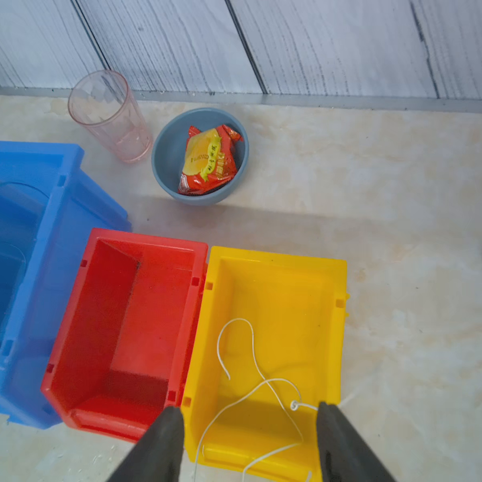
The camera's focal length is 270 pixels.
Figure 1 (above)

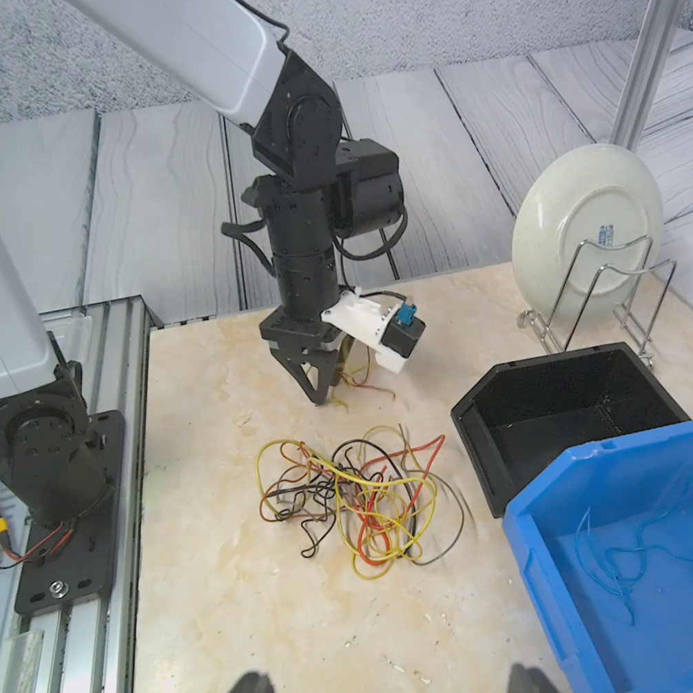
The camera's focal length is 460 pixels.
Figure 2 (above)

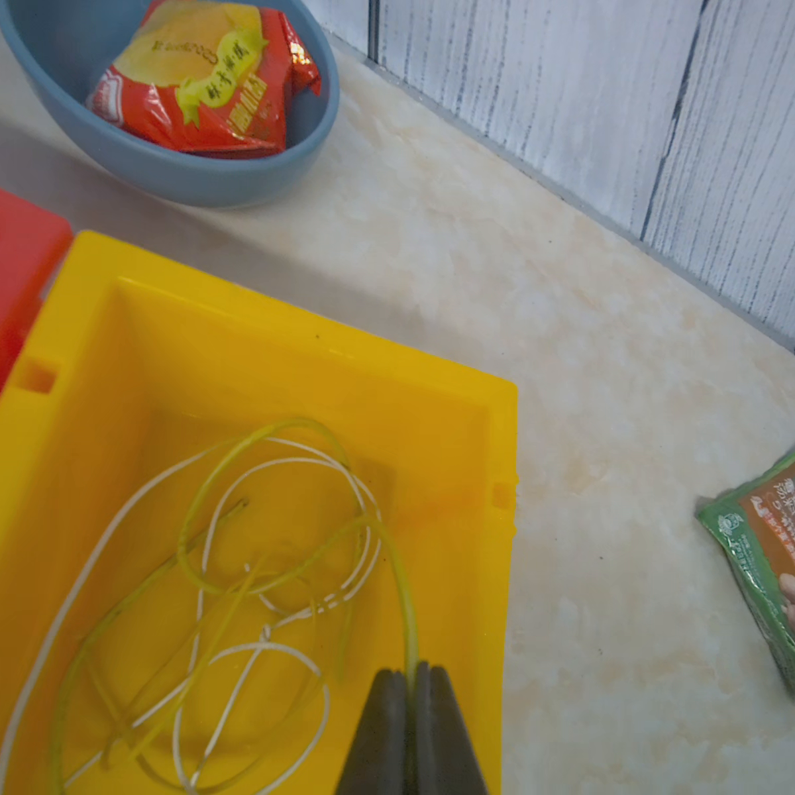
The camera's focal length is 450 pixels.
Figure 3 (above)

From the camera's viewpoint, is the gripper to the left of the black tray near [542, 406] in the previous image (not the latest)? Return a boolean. true
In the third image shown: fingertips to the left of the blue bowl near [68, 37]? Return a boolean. false
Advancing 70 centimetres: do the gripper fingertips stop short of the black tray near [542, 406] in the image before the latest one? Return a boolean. false
